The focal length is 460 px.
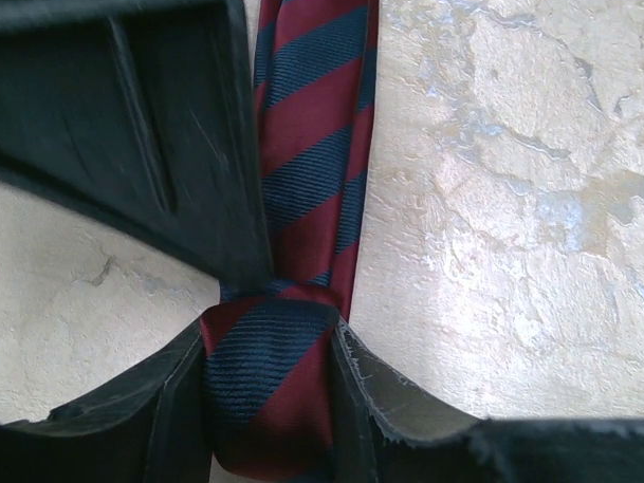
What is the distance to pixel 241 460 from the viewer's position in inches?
4.64

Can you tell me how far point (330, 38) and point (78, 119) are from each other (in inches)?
4.66

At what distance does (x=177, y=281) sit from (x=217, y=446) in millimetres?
64

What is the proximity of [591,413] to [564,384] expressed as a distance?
0.012 metres

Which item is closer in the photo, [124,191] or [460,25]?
[124,191]

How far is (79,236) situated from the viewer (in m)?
0.166

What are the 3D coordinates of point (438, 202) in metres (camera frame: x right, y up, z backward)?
(0.043, 0.014, -0.173)

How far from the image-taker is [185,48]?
0.304 ft

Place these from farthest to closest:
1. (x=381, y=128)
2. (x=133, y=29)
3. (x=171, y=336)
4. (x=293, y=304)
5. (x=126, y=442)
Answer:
1. (x=381, y=128)
2. (x=171, y=336)
3. (x=293, y=304)
4. (x=133, y=29)
5. (x=126, y=442)

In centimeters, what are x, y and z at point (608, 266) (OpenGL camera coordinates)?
(10.1, -0.9, -16.6)

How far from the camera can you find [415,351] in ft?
0.509

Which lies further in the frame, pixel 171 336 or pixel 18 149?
pixel 171 336

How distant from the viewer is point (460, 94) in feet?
0.616

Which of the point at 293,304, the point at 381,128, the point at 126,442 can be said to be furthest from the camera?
the point at 381,128

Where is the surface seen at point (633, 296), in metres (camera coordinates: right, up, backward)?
(0.107, -0.019, -0.162)

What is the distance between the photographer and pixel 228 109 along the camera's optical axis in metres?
0.101

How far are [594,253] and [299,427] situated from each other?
12.2 centimetres

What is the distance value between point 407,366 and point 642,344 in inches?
3.11

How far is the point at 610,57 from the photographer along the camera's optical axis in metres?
0.194

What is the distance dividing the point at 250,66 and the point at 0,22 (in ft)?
0.147

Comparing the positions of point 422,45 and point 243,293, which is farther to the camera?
point 422,45

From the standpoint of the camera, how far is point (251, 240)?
123 mm

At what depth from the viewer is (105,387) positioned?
0.085 meters
